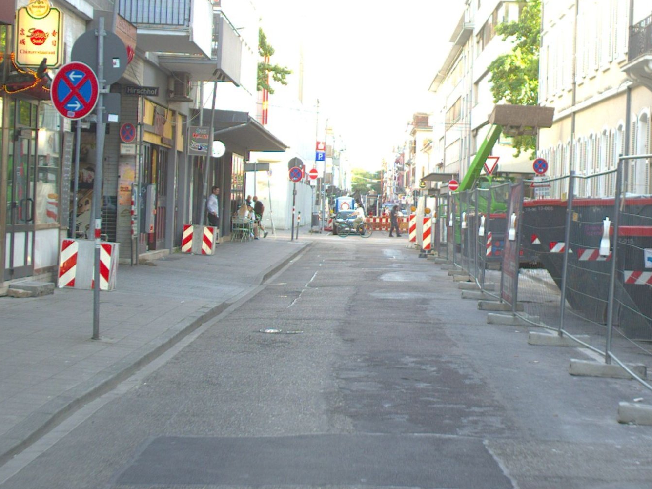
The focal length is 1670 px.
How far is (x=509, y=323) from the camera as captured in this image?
2504 centimetres

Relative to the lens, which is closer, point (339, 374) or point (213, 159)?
point (339, 374)

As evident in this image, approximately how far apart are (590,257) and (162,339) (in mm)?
5853

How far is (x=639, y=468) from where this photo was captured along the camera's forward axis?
1070cm

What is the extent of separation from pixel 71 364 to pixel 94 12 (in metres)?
11.8

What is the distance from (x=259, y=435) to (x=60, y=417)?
156 centimetres

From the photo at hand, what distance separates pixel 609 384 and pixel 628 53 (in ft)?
106

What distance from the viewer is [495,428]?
40.7ft

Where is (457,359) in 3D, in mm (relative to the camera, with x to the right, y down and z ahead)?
(1429, 1247, 18221)

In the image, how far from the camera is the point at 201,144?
4464cm

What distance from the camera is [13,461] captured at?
1045cm

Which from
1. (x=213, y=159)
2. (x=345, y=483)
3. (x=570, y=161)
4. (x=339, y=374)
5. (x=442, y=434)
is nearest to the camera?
(x=345, y=483)

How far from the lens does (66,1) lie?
24.6 m

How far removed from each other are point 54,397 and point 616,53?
3724cm

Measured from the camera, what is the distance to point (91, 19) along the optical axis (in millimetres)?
26910

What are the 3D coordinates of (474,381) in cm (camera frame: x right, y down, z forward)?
(140, 129, 1583)

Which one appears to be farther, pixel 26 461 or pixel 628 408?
pixel 628 408

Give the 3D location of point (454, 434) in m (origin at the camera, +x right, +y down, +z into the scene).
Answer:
(0.92, 1.36, 12.00)

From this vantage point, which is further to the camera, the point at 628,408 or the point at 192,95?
the point at 192,95

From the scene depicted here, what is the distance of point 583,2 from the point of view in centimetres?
5737

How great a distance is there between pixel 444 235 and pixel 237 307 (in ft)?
82.9

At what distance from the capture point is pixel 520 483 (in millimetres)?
10020

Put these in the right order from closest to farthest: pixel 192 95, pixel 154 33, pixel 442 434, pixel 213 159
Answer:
pixel 442 434 < pixel 154 33 < pixel 192 95 < pixel 213 159
